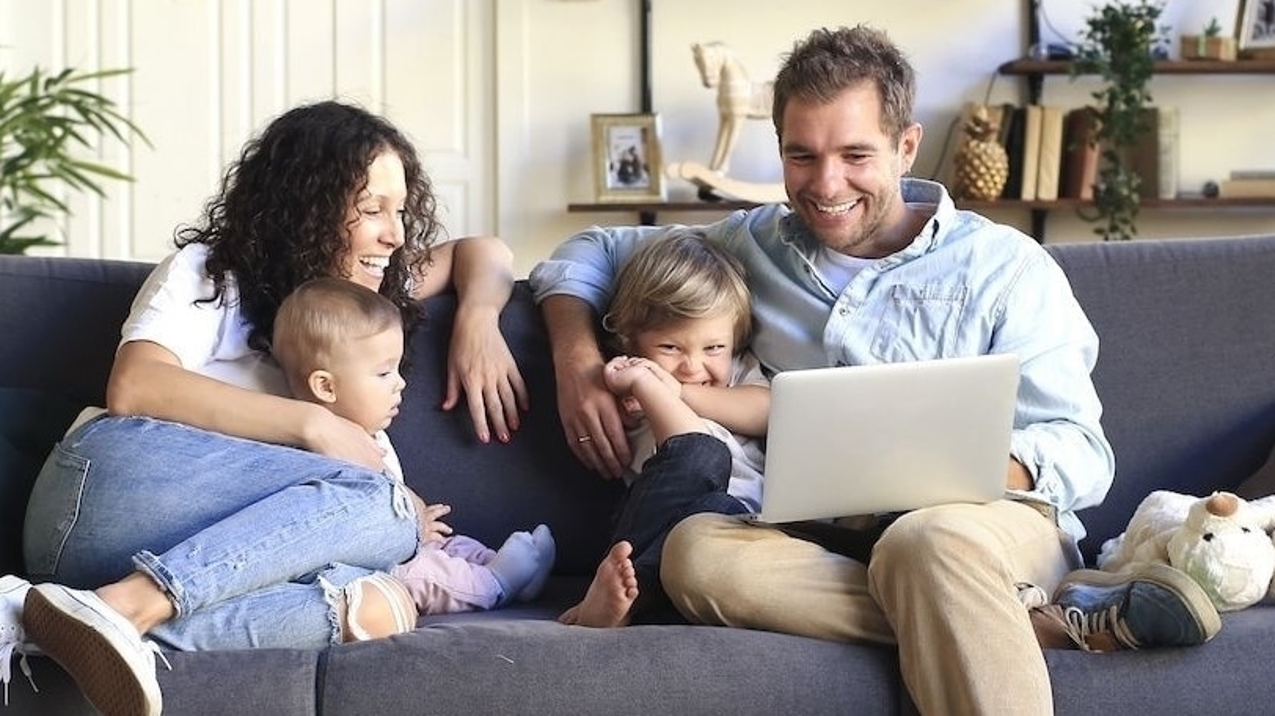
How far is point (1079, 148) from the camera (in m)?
4.387
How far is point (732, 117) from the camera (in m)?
4.309
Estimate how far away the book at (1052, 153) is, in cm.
438.7
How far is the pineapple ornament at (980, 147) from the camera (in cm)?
435.2
